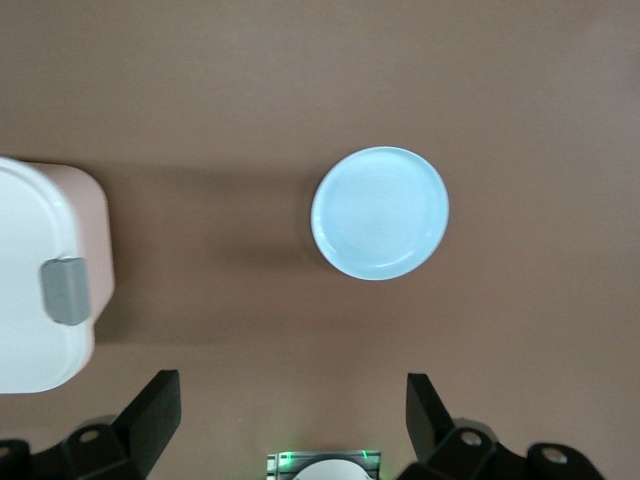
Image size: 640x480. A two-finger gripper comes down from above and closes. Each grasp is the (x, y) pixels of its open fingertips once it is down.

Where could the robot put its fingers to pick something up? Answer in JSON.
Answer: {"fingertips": [[323, 264], [343, 246]]}

